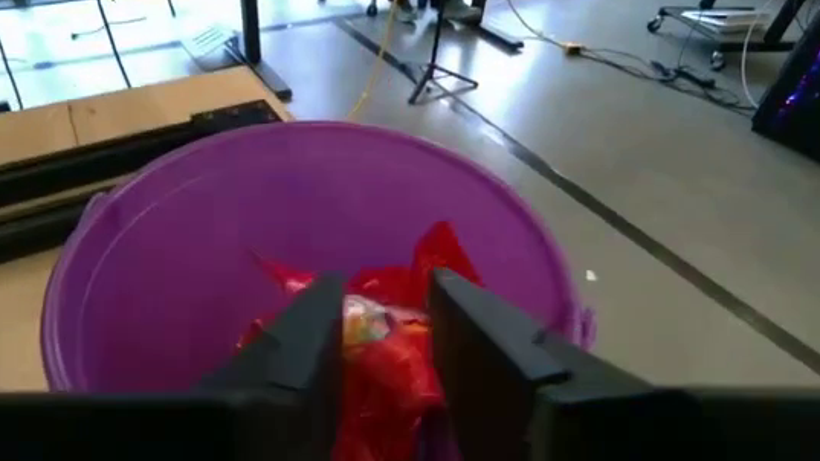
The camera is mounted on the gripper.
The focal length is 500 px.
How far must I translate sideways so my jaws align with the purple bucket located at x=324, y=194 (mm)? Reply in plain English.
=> Best guess: 19 mm left.
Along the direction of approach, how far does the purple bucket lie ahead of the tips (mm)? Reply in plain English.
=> The purple bucket is 89 mm ahead.
